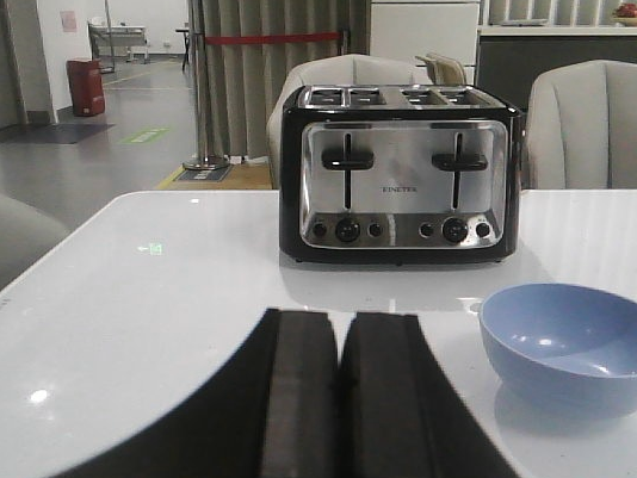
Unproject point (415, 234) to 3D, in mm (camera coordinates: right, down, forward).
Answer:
(105, -5, 627)

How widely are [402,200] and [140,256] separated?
1.034 ft

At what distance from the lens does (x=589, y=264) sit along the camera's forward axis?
0.65 meters

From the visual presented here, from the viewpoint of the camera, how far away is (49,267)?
67.4cm

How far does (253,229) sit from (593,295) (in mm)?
443

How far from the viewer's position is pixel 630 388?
357 millimetres

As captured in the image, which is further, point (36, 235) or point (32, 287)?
point (36, 235)

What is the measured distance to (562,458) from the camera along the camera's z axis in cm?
37.2

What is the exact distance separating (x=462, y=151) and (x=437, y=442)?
0.55 meters

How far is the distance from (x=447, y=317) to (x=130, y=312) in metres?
0.30

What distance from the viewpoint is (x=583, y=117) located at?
1.34 meters

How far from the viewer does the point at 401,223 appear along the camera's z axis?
2.059ft

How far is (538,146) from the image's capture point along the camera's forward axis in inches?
50.00

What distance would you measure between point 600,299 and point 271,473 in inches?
17.86

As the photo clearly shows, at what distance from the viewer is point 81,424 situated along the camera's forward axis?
41.6 centimetres

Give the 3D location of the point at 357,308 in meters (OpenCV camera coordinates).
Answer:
(0.037, 0.067, 0.564)

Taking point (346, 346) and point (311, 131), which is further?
point (311, 131)

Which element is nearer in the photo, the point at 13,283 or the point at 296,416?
the point at 296,416

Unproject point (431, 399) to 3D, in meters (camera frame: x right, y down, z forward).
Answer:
(0.017, 0.024, 0.087)

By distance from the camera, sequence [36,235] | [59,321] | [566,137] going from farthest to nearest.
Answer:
1. [566,137]
2. [36,235]
3. [59,321]

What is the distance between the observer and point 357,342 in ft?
0.33

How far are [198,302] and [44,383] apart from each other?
15.9 cm

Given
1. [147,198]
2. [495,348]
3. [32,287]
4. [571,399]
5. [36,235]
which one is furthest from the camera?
[147,198]
